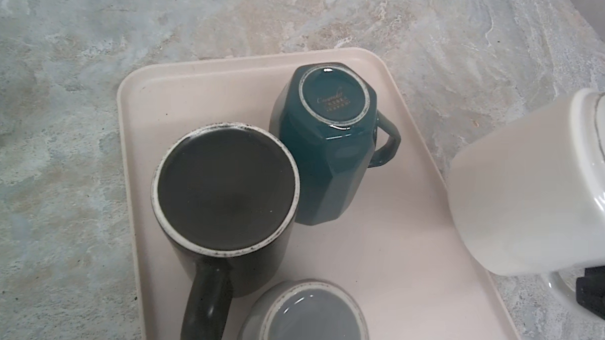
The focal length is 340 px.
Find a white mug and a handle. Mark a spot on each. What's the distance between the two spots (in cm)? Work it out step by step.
White mug: at (560, 192), depth: about 17.6 cm
Handle: at (211, 292), depth: about 17.2 cm
Gap across the image: about 18.7 cm
Depth gap = 17.6 - 17.2 = 0.4 cm
Distance = sqrt(gap across the image^2 + depth gap^2) = sqrt(18.7^2 + 0.4^2) = 18.7 cm
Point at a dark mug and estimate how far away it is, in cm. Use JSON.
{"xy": [228, 179], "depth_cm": 18.8}
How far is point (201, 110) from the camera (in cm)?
31.2
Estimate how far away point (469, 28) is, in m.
0.477
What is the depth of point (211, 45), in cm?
35.3
